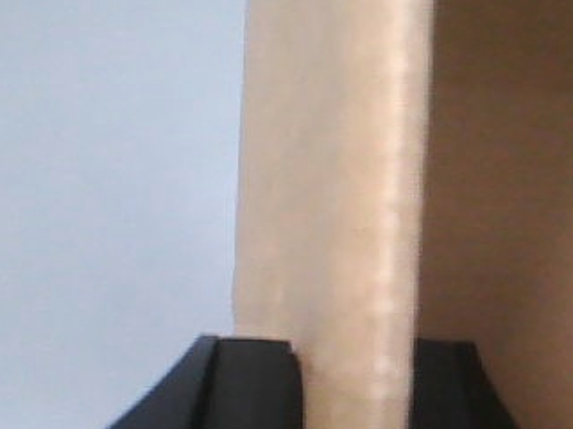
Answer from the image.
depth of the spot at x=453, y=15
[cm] around 34.6 cm
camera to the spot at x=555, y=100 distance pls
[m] around 0.336 m
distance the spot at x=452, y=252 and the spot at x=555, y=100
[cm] around 7.1 cm
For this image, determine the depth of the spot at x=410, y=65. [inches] around 3.8 in
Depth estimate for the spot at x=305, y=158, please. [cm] around 13.1 cm
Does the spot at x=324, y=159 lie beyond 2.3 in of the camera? yes
